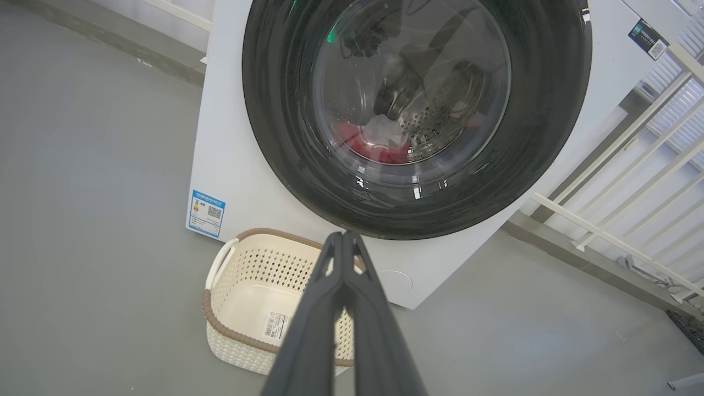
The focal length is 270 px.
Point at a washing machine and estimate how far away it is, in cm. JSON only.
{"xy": [431, 99], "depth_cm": 42.1}
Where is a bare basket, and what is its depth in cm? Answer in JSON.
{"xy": [265, 260], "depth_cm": 53.4}
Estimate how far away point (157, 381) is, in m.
0.37
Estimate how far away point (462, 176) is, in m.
0.43
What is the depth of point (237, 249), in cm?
47.4
